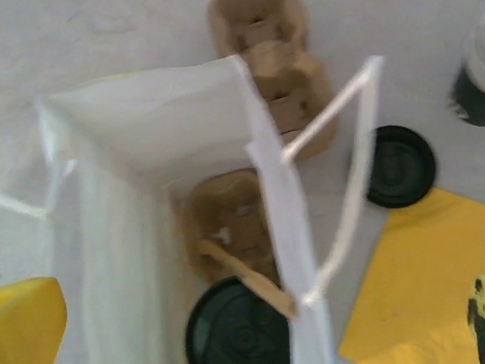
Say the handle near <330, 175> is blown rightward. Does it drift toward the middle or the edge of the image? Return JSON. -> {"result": "the edge"}
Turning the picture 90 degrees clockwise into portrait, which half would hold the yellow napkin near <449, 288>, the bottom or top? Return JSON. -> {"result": "bottom"}
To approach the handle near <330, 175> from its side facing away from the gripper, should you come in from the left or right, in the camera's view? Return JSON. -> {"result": "right"}
